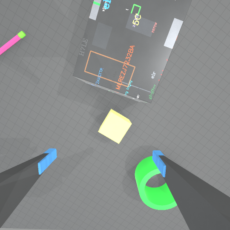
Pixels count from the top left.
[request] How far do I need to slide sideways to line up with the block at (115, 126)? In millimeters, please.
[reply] 13 millimeters to the right.
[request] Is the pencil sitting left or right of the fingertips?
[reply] Left.
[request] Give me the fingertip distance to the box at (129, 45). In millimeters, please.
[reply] 150 millimeters.
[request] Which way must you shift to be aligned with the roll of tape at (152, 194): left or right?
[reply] Right.
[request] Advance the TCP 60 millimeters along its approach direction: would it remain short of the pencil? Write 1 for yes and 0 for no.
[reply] 1
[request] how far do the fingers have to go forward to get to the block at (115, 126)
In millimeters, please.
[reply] 92 millimeters.
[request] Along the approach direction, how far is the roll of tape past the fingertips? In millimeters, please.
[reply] 117 millimeters.
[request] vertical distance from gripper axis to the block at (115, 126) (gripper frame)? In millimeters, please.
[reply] 8 millimeters up.
